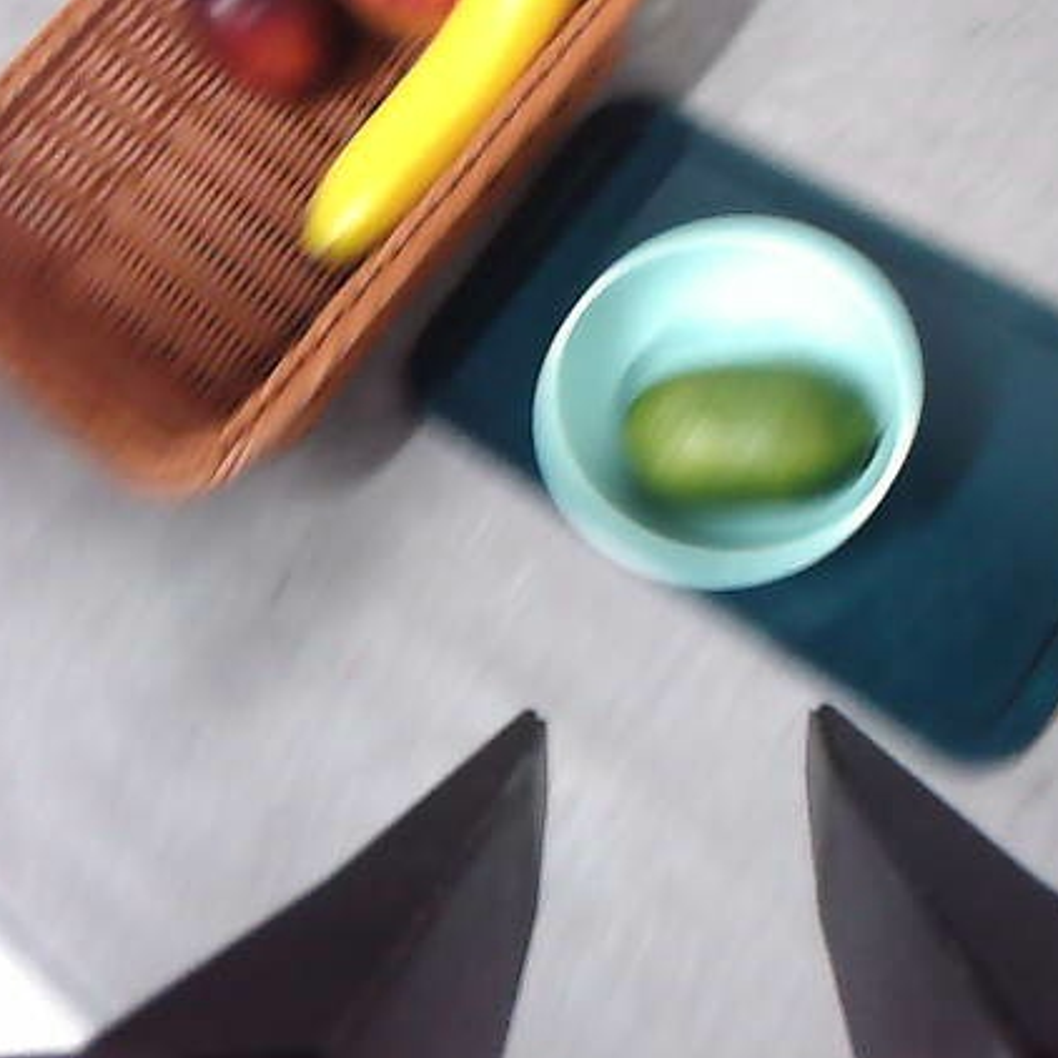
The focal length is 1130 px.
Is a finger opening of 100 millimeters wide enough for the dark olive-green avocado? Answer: Yes
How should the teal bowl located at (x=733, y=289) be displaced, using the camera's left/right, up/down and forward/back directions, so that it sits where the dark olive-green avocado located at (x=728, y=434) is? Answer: 3 millimeters to the left / 51 millimeters down / 27 millimeters back
